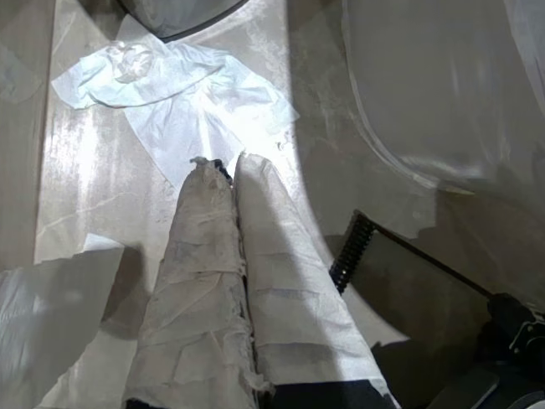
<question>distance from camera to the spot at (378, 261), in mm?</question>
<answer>about 631 millimeters</answer>
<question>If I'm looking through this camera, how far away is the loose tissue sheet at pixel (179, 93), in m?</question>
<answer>about 0.608 meters</answer>
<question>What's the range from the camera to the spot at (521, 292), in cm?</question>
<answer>about 66.8 centimeters</answer>
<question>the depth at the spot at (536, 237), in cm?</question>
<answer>about 67.1 centimeters</answer>
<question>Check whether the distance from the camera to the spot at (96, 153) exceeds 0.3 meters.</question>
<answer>yep</answer>
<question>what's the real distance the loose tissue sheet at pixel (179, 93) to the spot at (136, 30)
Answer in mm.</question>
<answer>about 84 millimeters</answer>
